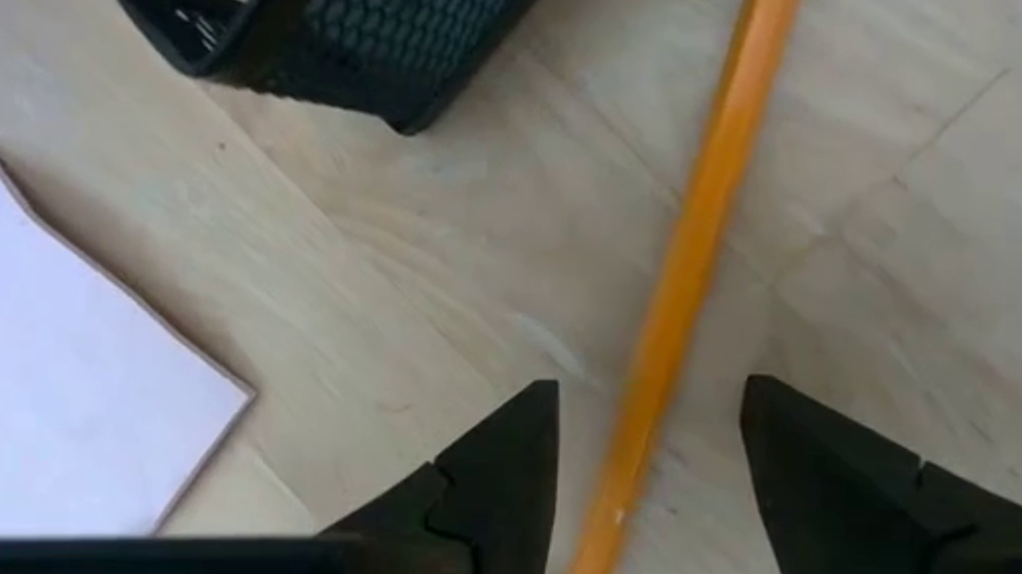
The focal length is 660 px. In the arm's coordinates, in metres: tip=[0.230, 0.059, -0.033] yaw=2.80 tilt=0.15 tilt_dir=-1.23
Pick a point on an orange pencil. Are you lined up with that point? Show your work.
Orange pencil: at (681, 277)
Spot straight below the gripper: (651, 390)
Offset right in the image ~ 0.005 m
Offset up in the image ~ 0.020 m
Image right, in the arm's axes = (cos(yaw), sin(yaw)) = (cos(2.80), sin(2.80)) = (-0.942, 0.335)
Image up, in the arm's axes = (-sin(yaw), cos(yaw)) = (-0.335, -0.942)
Move = offset right * image right + offset up * image up = 0.005 * (-0.942, 0.335) + 0.020 * (-0.335, -0.942) = (-0.011, -0.017) m
New position = tip + move = (0.230, 0.059) + (-0.011, -0.017) = (0.219, 0.042) m
Length of the move = sqrt((-0.011)**2 + (-0.017)**2) = 0.02025 m
Lined up (within 0.02 m)? 0.02025 >= 0.02, so no
